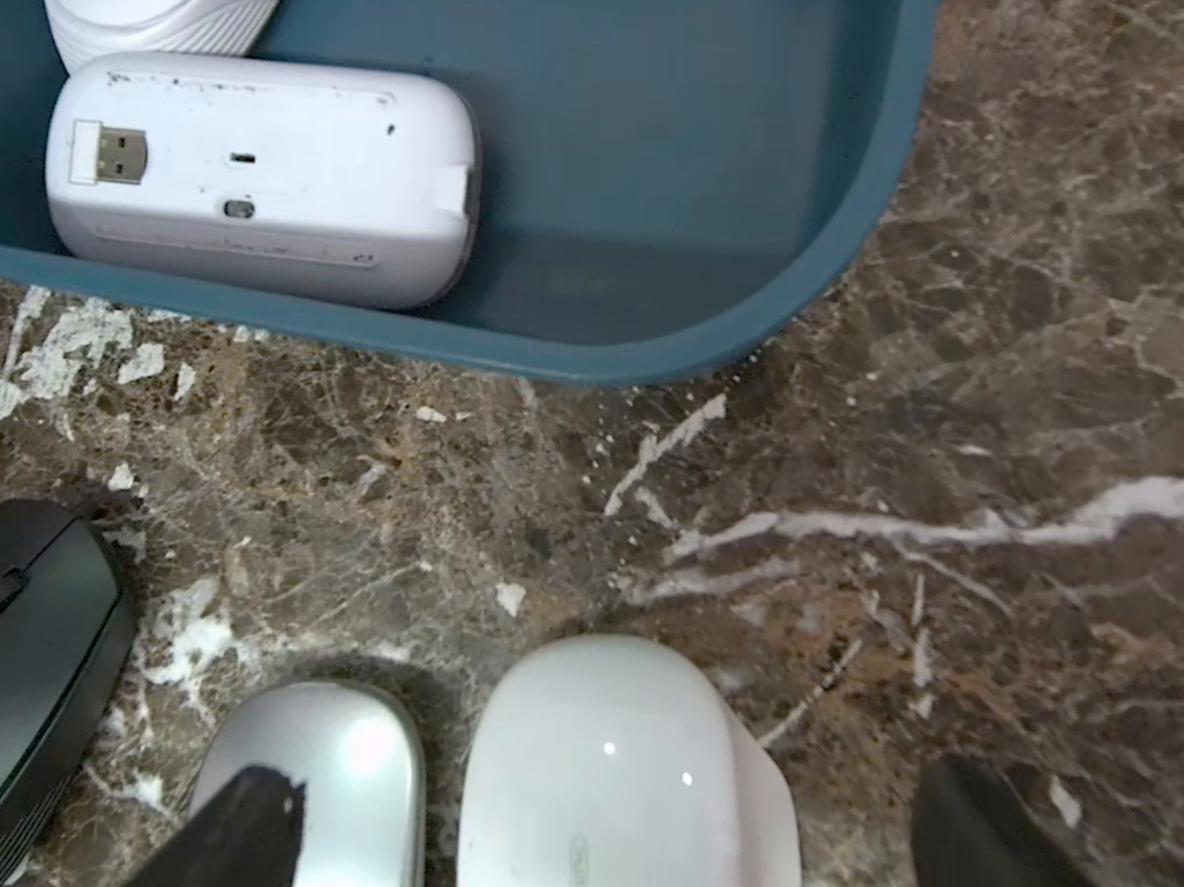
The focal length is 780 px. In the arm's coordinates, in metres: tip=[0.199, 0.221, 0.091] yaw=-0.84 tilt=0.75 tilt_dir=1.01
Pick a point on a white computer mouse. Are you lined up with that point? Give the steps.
White computer mouse: pixel (628, 861)
Going straight down, the gripper lands at: (670, 731)
Offset right in the image ≈ -0.007 m
Offset up in the image ≈ -0.019 m
Image right, in the arm's axes = (cos(yaw), sin(yaw)) = (cos(-0.84), sin(-0.84)) = (0.667, -0.745)
Image up, in the arm's axes = (-sin(yaw), cos(yaw)) = (0.745, 0.667)
Move = offset right · image right + offset up · image up = -0.007 · (0.667, -0.745) + (-0.019) · (0.745, 0.667) = (-0.019, -0.007) m
Target = tip + move = (0.199, 0.221) + (-0.019, -0.007) = (0.180, 0.214) m
Distance to move = √((-0.019)² + (-0.007)²) = 0.02025 m
Lined up (within 0.02 m)? 0.02025 ≥ 0.02, so no
